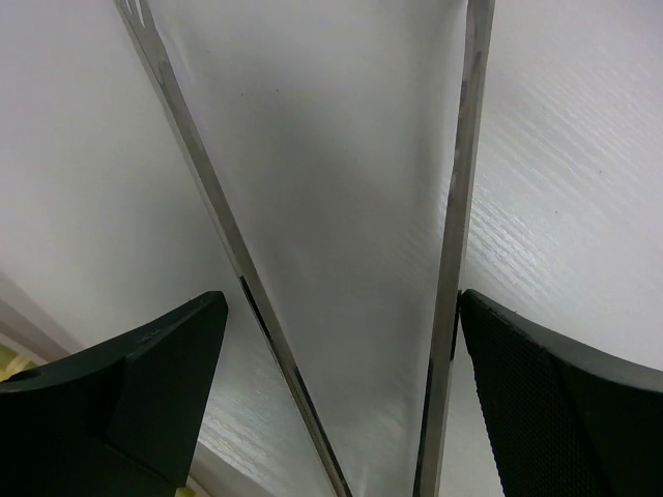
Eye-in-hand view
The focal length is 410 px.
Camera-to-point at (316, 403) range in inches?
6.0 in
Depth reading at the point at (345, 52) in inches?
5.8 in
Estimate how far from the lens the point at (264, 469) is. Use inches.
6.0 in
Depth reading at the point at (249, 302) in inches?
5.9 in
